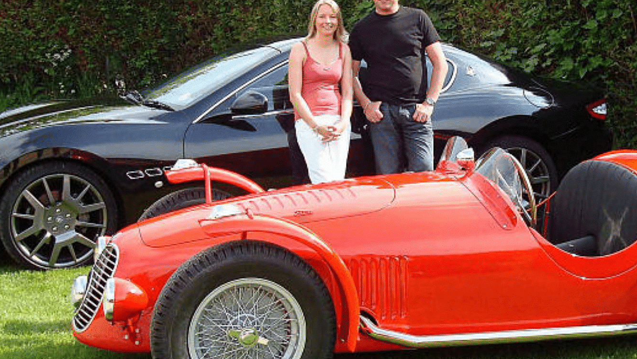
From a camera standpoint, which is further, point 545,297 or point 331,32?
point 331,32

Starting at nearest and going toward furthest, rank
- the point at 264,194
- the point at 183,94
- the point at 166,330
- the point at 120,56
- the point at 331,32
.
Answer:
the point at 166,330
the point at 264,194
the point at 331,32
the point at 183,94
the point at 120,56

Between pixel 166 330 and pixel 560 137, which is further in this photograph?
pixel 560 137

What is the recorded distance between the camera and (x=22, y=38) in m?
14.1

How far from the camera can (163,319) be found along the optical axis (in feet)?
13.5

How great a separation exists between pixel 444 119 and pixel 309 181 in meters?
1.26

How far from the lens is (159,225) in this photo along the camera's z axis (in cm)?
470

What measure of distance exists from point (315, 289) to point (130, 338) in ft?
2.80

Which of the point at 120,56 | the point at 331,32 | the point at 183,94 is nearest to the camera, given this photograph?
the point at 331,32

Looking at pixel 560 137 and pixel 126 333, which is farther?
pixel 560 137

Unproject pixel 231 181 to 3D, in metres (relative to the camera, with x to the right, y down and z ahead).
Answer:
(-0.46, 0.01, 5.43)

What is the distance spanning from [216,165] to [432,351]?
233cm

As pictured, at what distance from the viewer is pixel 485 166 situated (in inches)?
196

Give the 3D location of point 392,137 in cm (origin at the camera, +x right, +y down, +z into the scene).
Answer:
(46, -26, 636)

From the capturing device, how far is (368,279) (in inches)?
178

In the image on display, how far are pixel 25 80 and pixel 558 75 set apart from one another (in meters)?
8.43

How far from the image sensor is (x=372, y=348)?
4533 mm

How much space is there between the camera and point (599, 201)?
202 inches

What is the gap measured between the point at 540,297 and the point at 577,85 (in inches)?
141

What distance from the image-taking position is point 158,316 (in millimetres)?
4106

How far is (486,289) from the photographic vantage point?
456 cm

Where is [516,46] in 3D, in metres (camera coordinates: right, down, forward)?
(1.78, -1.20, 9.04)

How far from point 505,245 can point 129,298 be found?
1683 millimetres
